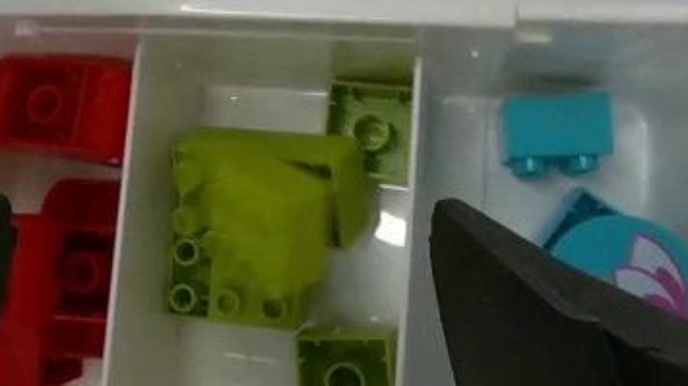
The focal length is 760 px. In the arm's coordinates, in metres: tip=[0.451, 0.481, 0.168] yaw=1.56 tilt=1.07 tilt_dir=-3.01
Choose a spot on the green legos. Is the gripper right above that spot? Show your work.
Green legos: at (260, 220)
Going straight down, the gripper lands at: (309, 229)
Gap right in the image ≈ -0.013 m
Gap up in the image ≈ 0.003 m
Image right, in the arm's axes = (cos(yaw), sin(yaw)) = (cos(1.56), sin(1.56)) = (0.011, 1.000)
Image up, in the arm's axes = (-sin(yaw), cos(yaw)) = (-1.000, 0.011)
Move = gap right · image right + gap up · image up = -0.013 · (0.011, 1.000) + 0.003 · (-1.000, 0.011) = (-0.003, -0.013) m
Target = tip + move = (0.451, 0.481) + (-0.003, -0.013) = (0.448, 0.468) m
Distance to move = √((-0.003)² + (-0.013)²) = 0.013 m
Lined up (within 0.02 m)? 0.013 < 0.02, so yes
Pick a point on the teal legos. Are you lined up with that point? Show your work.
Teal legos: at (557, 134)
Going straight down, the gripper lands at: (309, 229)
Gap right in the image ≈ 0.076 m
Gap up in the image ≈ 0.029 m
Image right, in the arm's axes = (cos(yaw), sin(yaw)) = (cos(1.56), sin(1.56)) = (0.011, 1.000)
Image up, in the arm's axes = (-sin(yaw), cos(yaw)) = (-1.000, 0.011)
Move = gap right · image right + gap up · image up = 0.076 · (0.011, 1.000) + 0.029 · (-1.000, 0.011) = (-0.028, 0.076) m
Target = tip + move = (0.451, 0.481) + (-0.028, 0.076) = (0.423, 0.557) m
Distance to move = √((-0.028)² + 0.076²) = 0.081 m
Lined up (within 0.02 m)? 0.081 ≥ 0.02, so no
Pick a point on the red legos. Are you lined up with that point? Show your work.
Red legos: at (53, 103)
Going straight down, the gripper lands at: (309, 229)
Gap right in the image ≈ -0.090 m
Gap up in the image ≈ 0.045 m
Image right, in the arm's axes = (cos(yaw), sin(yaw)) = (cos(1.56), sin(1.56)) = (0.011, 1.000)
Image up, in the arm's axes = (-sin(yaw), cos(yaw)) = (-1.000, 0.011)
Move = gap right · image right + gap up · image up = -0.090 · (0.011, 1.000) + 0.045 · (-1.000, 0.011) = (-0.046, -0.090) m
Target = tip + move = (0.451, 0.481) + (-0.046, -0.090) = (0.405, 0.391) m
Distance to move = √((-0.046)² + (-0.090)²) = 0.101 m
Lined up (within 0.02 m)? 0.101 ≥ 0.02, so no
